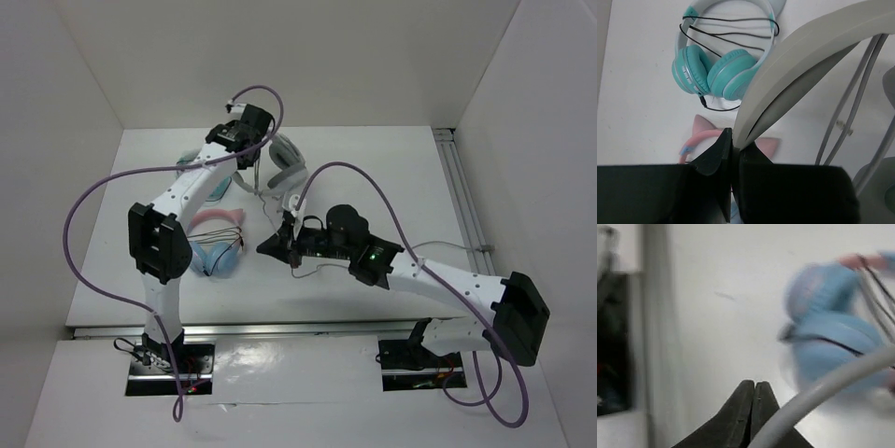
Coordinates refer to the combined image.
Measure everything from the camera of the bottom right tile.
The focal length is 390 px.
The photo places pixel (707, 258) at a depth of 0.536 m.
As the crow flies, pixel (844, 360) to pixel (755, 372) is 0.116 m.
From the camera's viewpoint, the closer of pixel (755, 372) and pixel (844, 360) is pixel (844, 360).
